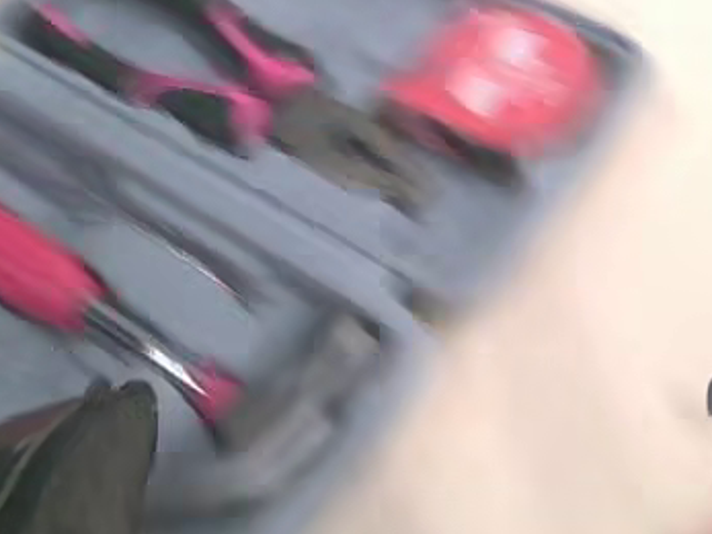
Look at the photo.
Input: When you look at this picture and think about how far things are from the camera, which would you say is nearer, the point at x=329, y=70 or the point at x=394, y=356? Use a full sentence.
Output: Depth-wise, of the point at x=329, y=70 and the point at x=394, y=356, the nearer is the point at x=394, y=356.
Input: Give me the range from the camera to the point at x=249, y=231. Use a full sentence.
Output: The camera sees the point at x=249, y=231 at a depth of 9.4 in.
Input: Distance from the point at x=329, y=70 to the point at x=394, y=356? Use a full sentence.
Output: The point at x=394, y=356 and the point at x=329, y=70 are 4.8 in apart.
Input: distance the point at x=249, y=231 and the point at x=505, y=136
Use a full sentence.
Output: The point at x=505, y=136 lies at a distance from the point at x=249, y=231 of about 3.3 in.
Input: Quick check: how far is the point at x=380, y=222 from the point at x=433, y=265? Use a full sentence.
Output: The actual distance between the point at x=380, y=222 and the point at x=433, y=265 is close to 0.9 in.
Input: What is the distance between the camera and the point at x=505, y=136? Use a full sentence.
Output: The estimated depth of the point at x=505, y=136 from the camera is 9.9 in.
